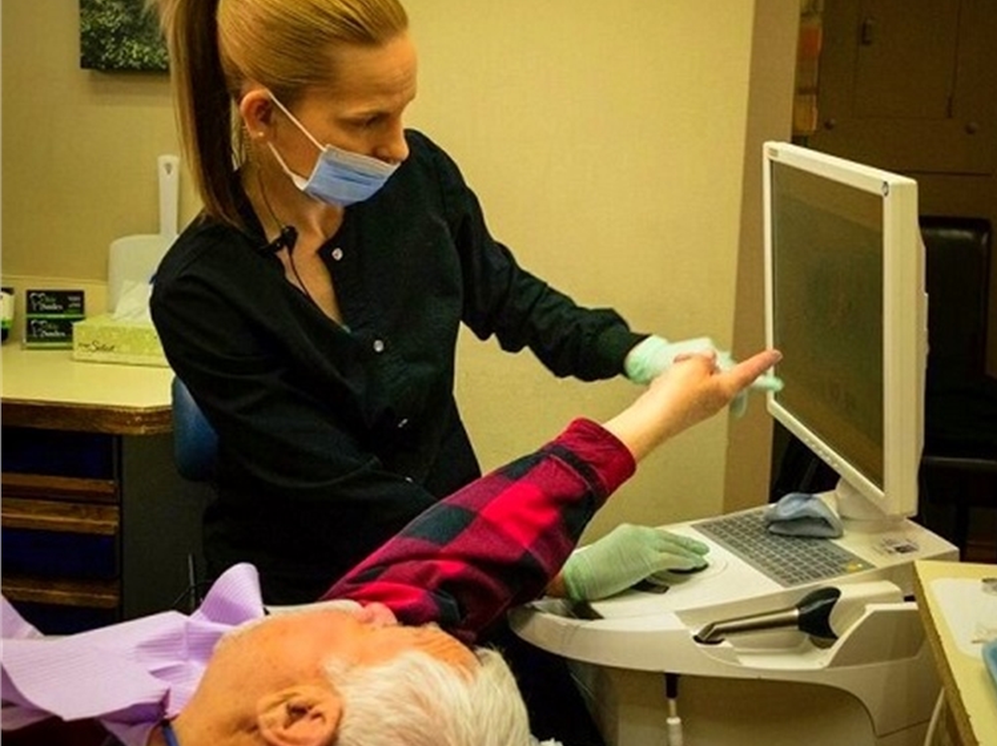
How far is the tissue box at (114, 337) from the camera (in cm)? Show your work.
Endpoints: (72, 338), (162, 346)
True size: about 16.8 cm
Apparent size = sqrt((162 - 72)^2 + (346 - 338)^2) = 90 px
Focal length: about 1330 px
Depth = focal length * true size / apparent size = 1330 * 16.8 / 90 = 248.3 cm
